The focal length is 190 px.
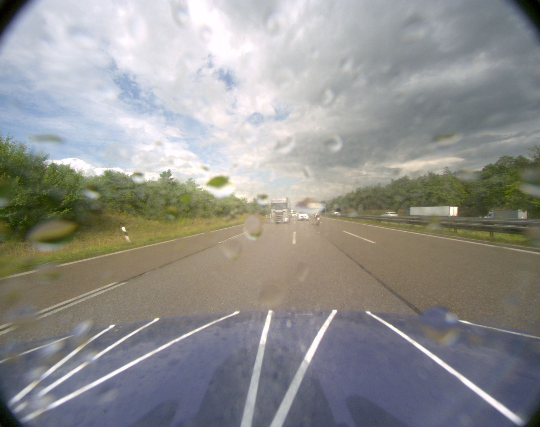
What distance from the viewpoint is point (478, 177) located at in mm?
63764

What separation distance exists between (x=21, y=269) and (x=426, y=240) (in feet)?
53.7

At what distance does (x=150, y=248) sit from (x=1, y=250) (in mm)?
6538

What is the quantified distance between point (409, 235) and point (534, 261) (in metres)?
6.35

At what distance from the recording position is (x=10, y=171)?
9.51 meters

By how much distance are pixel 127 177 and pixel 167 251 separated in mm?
15587

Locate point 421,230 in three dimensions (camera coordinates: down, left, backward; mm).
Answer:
(1033, -10458, -13211)

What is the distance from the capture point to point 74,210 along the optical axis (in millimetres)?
12977

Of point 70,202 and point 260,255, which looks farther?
point 70,202

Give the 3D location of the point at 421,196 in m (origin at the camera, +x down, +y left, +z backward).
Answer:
(-7.40, -57.34, -72.30)

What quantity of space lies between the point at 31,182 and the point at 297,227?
1934 centimetres

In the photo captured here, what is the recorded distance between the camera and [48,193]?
10771mm

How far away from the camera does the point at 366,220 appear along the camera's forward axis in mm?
23537

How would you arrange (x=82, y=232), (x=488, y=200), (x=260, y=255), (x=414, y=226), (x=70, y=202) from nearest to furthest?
(x=260, y=255) < (x=70, y=202) < (x=82, y=232) < (x=414, y=226) < (x=488, y=200)

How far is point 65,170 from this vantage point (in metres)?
12.5

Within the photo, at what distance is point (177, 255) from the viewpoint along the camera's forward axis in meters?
7.84

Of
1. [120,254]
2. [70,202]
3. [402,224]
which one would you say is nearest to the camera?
[120,254]

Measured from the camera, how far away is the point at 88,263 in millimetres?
6904

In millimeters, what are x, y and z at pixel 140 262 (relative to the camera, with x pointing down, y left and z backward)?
(1695, 4783, -6922)

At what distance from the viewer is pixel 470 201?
61.2m

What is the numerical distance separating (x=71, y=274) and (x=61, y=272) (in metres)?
0.63

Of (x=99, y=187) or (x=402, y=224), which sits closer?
(x=402, y=224)

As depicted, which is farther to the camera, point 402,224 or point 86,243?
point 402,224
